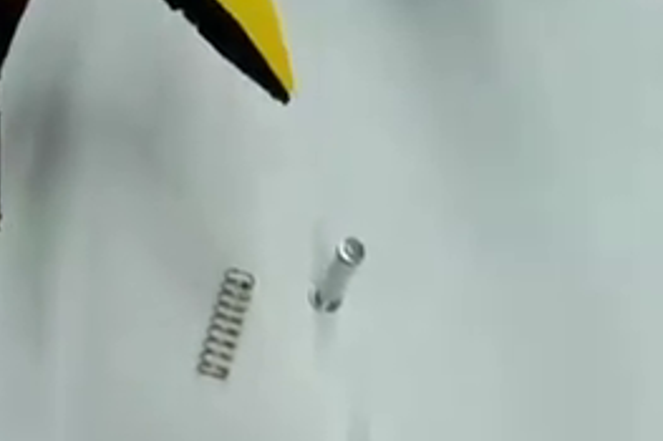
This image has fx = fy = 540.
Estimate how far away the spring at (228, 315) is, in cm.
26.8
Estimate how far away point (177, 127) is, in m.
0.302
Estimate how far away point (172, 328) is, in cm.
25.6
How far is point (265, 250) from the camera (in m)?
0.278
